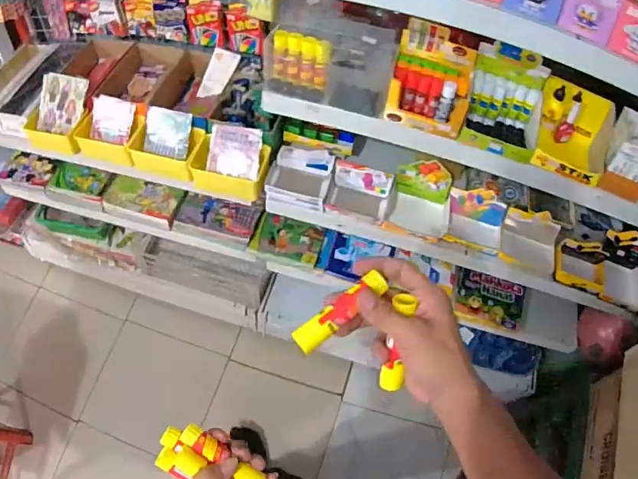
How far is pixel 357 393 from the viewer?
61.00 inches

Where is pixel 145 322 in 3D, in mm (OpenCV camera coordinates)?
(-599, 288, 1550)

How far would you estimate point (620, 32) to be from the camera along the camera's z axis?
0.52 metres

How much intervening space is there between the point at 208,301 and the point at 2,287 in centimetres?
88.3

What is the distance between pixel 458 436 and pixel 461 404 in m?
0.04

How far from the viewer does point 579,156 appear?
777 mm

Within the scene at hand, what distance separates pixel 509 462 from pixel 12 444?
1.47m

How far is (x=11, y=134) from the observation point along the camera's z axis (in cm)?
103.9

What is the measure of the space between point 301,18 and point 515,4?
44.5 centimetres

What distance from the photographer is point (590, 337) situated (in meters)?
1.12

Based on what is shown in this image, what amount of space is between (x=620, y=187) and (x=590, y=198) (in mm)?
63

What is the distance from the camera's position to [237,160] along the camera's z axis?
1.01 metres

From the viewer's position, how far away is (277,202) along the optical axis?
107.2 centimetres

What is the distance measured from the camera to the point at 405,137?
791mm

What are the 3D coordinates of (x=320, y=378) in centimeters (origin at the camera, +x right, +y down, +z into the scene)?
(1.0, 46.8, 156.2)

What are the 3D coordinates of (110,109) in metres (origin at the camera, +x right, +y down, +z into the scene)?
(-0.491, -0.317, 1.031)

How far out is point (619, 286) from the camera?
0.95 metres
